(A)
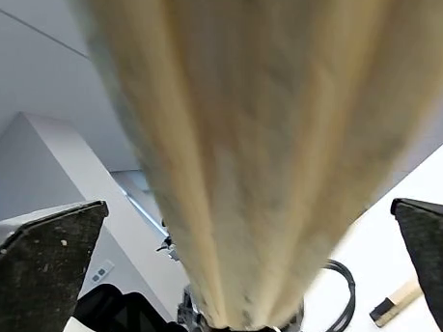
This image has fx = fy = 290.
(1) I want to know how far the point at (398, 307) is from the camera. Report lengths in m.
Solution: 0.353
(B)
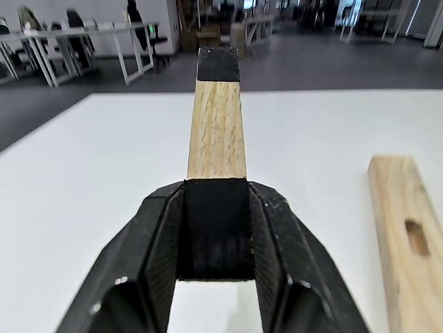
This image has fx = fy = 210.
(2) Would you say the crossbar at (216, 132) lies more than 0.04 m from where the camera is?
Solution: yes
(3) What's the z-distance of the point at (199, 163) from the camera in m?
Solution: 0.100
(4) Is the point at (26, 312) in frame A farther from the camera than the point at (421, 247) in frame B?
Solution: no
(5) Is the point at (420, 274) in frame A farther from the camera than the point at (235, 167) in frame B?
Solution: no
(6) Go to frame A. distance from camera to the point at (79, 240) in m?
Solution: 0.083
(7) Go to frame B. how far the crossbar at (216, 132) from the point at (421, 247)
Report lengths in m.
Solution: 0.153
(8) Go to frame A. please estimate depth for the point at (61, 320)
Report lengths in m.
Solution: 0.072
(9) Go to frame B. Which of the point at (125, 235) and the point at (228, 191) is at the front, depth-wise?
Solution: point at (125, 235)
